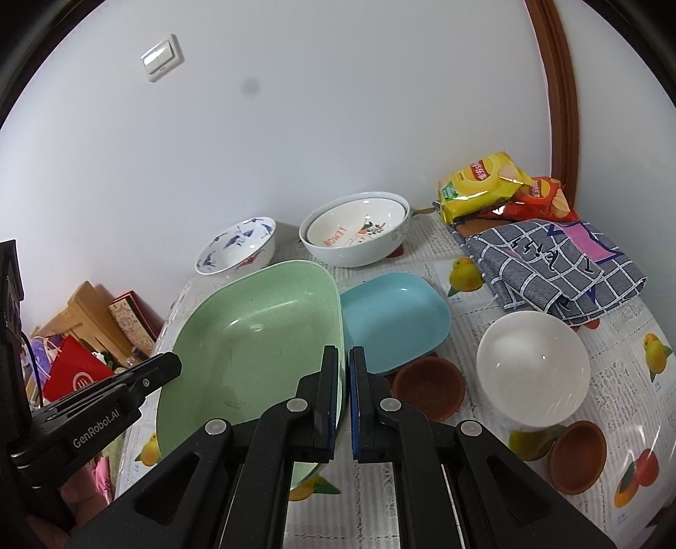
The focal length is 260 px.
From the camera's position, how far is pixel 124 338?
2.261ft

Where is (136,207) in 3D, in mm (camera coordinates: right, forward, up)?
(-528, 487, 207)

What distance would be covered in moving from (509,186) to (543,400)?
0.34m

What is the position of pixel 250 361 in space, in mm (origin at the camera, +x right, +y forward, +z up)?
(-64, 167, -51)

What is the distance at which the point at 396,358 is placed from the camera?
0.952 feet

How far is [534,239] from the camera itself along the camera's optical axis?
30.7cm

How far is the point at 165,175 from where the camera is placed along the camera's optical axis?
1.477ft

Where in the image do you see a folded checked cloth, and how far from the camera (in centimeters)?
(557, 270), 27.3 centimeters

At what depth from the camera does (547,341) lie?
0.21 m

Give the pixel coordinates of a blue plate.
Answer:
(396, 321)

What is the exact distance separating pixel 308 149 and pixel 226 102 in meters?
0.20

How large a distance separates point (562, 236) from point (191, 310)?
0.70 metres

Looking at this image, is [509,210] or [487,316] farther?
[509,210]

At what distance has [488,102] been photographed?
1.230ft

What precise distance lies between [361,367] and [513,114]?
617 mm

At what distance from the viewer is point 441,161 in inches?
18.50

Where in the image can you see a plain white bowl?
(532, 372)

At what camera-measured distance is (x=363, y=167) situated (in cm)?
48.2

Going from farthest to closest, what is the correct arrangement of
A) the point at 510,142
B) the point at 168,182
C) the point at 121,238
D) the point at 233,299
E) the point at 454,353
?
1. the point at 121,238
2. the point at 168,182
3. the point at 510,142
4. the point at 454,353
5. the point at 233,299

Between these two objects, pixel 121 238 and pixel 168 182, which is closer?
pixel 168 182
